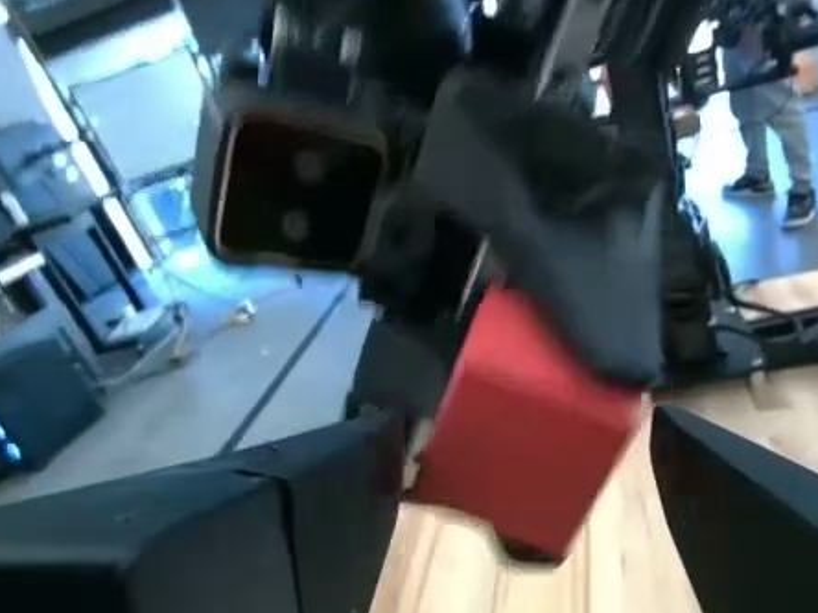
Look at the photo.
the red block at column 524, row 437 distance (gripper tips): 1.3 cm
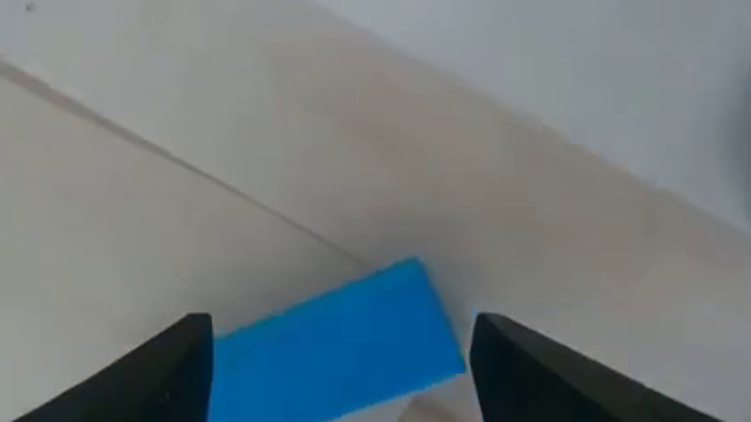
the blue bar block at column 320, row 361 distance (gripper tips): 2.2 cm
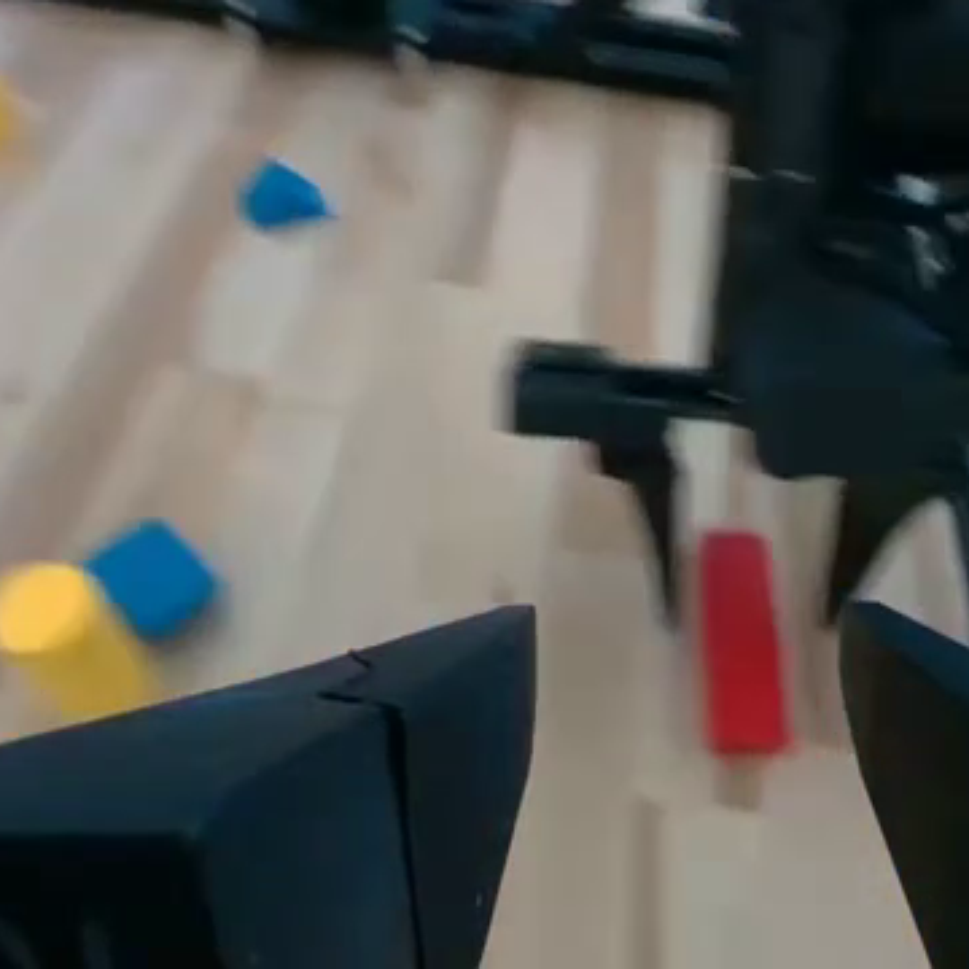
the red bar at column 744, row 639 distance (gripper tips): 24.4 cm
